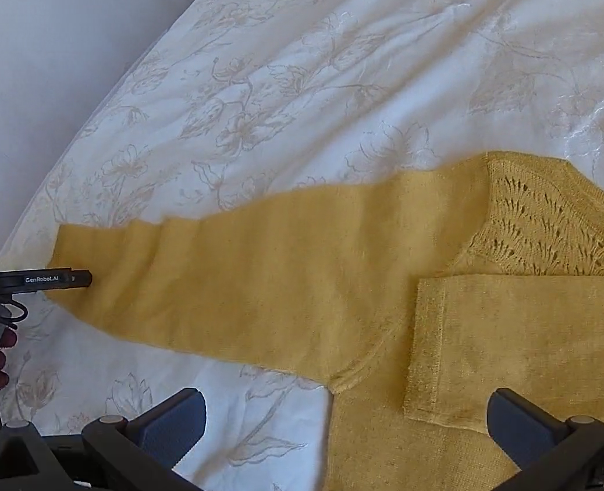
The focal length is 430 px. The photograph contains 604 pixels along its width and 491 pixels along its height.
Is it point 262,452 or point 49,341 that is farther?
point 49,341

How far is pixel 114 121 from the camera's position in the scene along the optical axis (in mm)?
538

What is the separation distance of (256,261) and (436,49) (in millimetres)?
253

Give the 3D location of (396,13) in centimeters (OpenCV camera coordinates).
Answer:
(9.7, -26.1, 42.3)

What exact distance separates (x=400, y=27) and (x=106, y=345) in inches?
16.60

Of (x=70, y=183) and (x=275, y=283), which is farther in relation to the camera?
(x=70, y=183)

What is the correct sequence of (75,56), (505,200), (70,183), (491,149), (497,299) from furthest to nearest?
(75,56) > (70,183) > (491,149) > (505,200) > (497,299)

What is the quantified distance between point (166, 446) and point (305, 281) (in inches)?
7.83

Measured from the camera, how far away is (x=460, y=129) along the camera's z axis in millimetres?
301

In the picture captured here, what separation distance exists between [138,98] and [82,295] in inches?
11.72

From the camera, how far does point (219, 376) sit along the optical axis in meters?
0.286

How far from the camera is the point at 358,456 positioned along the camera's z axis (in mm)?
222

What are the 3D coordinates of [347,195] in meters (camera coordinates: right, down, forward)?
(0.033, -0.037, 0.315)

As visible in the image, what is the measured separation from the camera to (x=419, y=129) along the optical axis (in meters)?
0.318

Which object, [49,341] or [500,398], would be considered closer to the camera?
[500,398]

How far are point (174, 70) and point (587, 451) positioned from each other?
2.048ft

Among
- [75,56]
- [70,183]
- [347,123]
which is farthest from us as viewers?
[75,56]

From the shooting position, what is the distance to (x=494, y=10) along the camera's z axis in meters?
0.362

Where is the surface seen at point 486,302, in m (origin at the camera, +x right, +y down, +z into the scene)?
(0.105, 0.032, 0.230)

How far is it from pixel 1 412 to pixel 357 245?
14.80 inches

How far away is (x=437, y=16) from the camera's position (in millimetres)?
390

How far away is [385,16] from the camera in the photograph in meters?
0.427

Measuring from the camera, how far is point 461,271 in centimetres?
24.7
